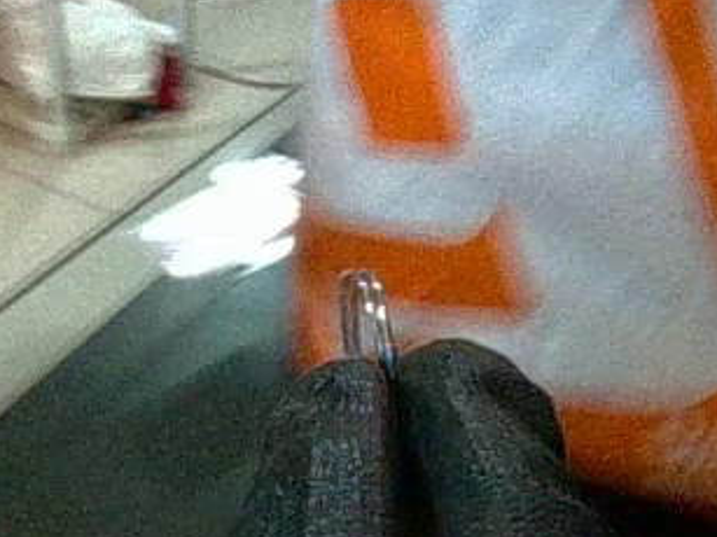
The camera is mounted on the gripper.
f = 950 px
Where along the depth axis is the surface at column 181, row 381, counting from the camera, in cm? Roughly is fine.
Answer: 42 cm.
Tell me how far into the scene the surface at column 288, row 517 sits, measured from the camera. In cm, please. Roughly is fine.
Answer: 7 cm.
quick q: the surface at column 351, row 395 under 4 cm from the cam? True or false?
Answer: False.
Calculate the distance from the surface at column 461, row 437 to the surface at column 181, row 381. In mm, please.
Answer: 358 mm.
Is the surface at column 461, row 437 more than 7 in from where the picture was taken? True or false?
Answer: False.
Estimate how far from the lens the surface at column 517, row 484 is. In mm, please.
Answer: 70 mm.
